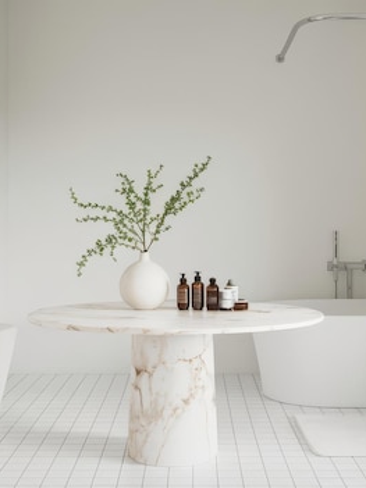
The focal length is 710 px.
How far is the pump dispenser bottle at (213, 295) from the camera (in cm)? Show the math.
Endpoints: (212, 277), (212, 310)
True span ≈ 13.6 cm
Span in pixels = 310 - 277 = 33 px
Depth = focal length · true span / span in pixels = 710 · 13.6 / 33 = 292.6 cm
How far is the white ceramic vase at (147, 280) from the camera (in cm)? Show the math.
Endpoints: (144, 251), (144, 309)
True span ≈ 23.3 cm
Span in pixels = 309 - 251 = 58 px
Depth = focal length · true span / span in pixels = 710 · 23.3 / 58 = 285.2 cm
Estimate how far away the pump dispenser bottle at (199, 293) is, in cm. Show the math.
Endpoints: (198, 271), (198, 310)
True span ≈ 16.2 cm
Span in pixels = 310 - 271 = 39 px
Depth = focal length · true span / span in pixels = 710 · 16.2 / 39 = 294.9 cm
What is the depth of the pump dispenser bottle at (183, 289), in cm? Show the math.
Endpoints: (183, 273), (182, 310)
True span ≈ 15.1 cm
Span in pixels = √((183 - 182)² + (310 - 273)²) = 37 px
Depth = focal length · true span / span in pixels = 710 · 15.1 / 37 = 289.8 cm
